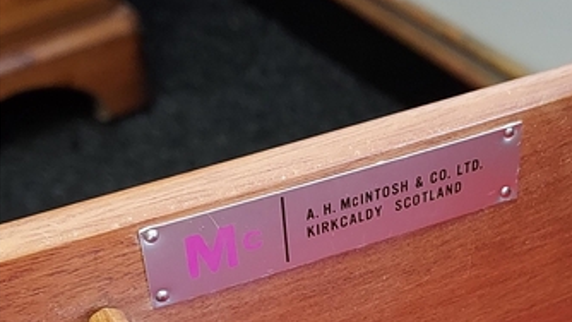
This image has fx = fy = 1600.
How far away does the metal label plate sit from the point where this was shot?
approximately 28.2 centimeters
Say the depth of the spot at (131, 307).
approximately 27.6 centimeters
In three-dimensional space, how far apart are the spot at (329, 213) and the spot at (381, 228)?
approximately 1.2 centimeters
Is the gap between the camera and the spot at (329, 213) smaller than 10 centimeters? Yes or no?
no
